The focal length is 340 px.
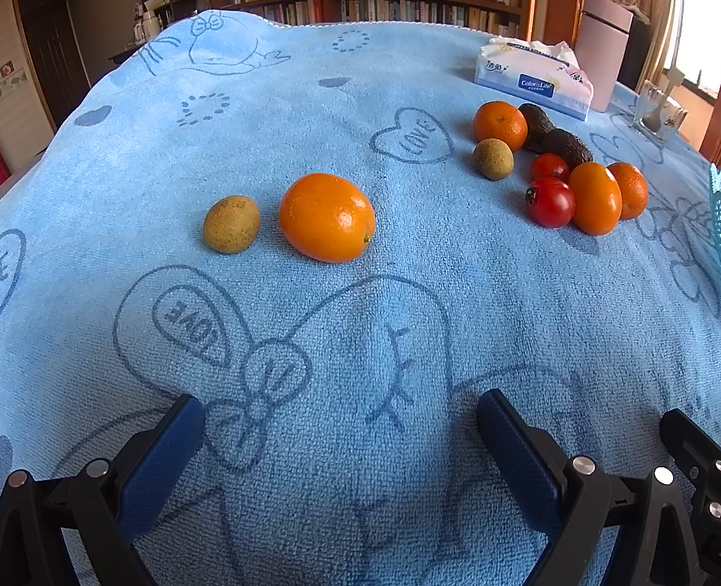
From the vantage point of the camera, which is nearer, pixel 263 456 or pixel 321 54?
pixel 263 456

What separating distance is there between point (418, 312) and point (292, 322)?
49mm

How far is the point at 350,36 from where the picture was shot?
0.36 metres

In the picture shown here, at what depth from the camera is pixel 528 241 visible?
6.18 inches

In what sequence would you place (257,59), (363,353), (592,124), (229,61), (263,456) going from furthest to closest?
(257,59)
(229,61)
(592,124)
(363,353)
(263,456)

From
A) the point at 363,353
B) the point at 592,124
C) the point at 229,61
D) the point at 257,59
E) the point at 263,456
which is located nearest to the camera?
the point at 263,456

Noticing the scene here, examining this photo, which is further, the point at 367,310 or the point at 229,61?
the point at 229,61

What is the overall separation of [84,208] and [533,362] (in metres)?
0.25

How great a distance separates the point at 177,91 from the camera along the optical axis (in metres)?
0.24

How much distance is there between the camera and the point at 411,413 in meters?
0.10

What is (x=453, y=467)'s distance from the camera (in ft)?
0.31

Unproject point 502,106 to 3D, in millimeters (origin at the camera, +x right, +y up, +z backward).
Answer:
(99, 127, -188)

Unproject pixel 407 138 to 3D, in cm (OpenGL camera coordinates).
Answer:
(3.3, 10.5, -20.9)

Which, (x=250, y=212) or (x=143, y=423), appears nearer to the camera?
(x=143, y=423)

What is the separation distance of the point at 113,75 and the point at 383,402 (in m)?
0.39

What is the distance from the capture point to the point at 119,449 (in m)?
0.09

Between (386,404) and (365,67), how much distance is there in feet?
1.12

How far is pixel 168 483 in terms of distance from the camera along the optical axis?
7.1cm

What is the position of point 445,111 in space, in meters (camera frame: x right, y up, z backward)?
(0.070, 0.146, -0.236)

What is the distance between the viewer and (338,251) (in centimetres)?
13.3

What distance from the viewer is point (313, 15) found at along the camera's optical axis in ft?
3.70

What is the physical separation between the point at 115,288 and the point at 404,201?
0.505ft

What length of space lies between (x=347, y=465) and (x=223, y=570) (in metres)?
0.05
